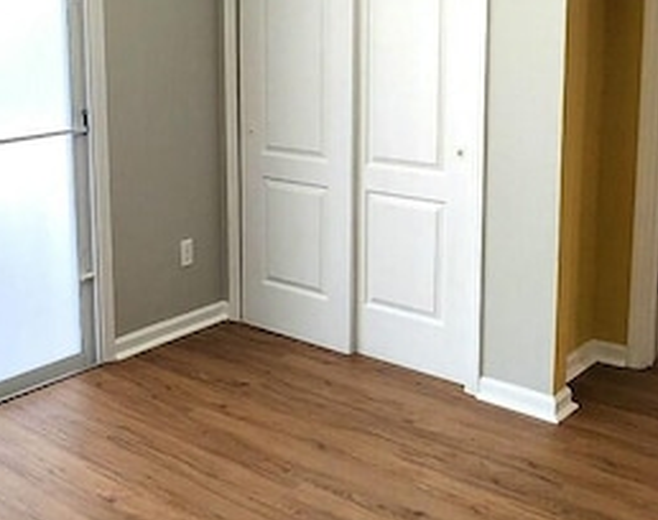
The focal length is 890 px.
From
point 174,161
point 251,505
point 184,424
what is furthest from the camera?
point 174,161

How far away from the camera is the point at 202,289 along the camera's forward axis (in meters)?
4.41

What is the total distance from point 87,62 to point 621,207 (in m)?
2.31

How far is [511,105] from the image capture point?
3303 mm

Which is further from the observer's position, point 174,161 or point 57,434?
point 174,161

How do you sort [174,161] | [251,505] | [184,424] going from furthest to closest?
[174,161] > [184,424] > [251,505]

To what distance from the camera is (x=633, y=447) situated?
3.32m

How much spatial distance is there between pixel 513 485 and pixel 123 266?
1900 millimetres

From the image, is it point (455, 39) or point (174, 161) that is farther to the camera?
point (174, 161)

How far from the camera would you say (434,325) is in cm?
385

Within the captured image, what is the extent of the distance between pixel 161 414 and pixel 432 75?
1709mm

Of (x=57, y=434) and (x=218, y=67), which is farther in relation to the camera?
(x=218, y=67)

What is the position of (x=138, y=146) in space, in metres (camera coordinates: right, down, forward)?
(-0.85, -0.51, 3.91)

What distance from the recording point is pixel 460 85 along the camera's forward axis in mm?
3455

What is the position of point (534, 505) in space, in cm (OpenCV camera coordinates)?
(63, 75, 296)

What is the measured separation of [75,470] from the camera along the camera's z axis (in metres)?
3.16

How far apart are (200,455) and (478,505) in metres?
0.97

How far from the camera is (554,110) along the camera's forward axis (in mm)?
3196

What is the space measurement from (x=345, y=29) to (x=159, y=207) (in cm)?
119

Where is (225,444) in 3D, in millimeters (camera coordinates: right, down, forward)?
(-377, 647, 3331)

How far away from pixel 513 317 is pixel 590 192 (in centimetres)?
68

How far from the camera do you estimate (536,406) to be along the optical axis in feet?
11.5

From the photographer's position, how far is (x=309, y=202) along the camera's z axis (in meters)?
4.10
